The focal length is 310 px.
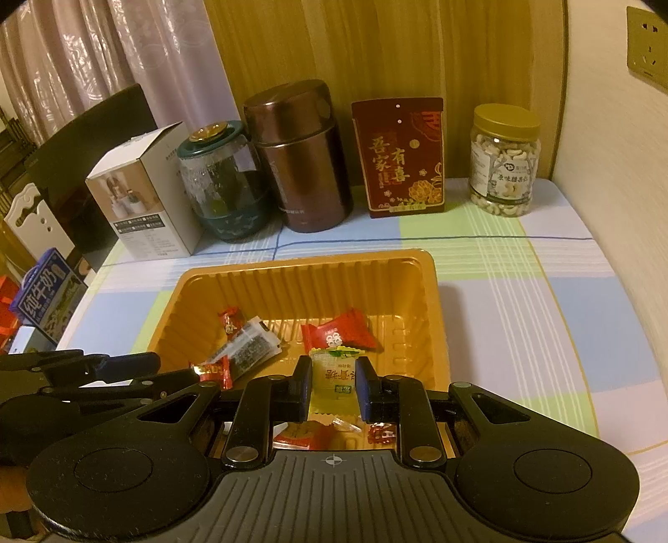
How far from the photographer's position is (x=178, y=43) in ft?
2.86

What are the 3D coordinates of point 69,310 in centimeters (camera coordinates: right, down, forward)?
(-78.5, 6.2, 67.8)

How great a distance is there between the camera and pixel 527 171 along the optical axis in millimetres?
325

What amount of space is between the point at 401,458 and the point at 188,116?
1.53 metres

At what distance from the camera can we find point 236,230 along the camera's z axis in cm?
42.6

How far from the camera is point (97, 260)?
30.14 inches

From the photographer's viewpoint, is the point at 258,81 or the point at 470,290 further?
the point at 258,81

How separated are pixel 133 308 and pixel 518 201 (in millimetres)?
571

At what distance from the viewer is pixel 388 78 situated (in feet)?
1.15

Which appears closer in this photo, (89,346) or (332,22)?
(332,22)

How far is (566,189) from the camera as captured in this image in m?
0.39

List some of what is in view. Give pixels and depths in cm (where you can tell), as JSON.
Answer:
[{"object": "pale yellow candy packet", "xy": [334, 374], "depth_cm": 12.8}, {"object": "blue carton", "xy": [44, 295]}, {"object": "orange tray", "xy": [430, 301], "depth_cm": 24.0}]

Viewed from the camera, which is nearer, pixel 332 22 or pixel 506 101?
pixel 332 22

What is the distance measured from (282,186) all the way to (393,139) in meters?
0.15

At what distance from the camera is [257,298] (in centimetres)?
32.8

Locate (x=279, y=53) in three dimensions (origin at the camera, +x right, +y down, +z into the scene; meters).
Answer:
(-0.072, -0.318, 0.329)

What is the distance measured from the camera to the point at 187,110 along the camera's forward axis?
1137mm

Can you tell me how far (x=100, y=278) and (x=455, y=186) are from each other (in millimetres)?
644
